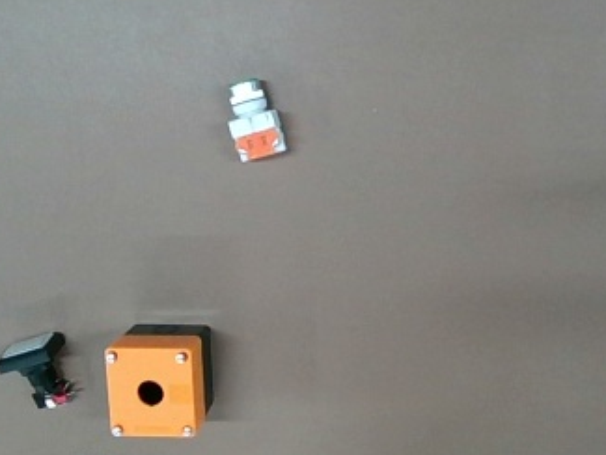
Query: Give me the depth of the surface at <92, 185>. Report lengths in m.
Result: 0.641
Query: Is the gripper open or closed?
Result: Can't tell, no clear gripper in view
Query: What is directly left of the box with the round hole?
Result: A black part with a grey top
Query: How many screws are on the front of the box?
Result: Four
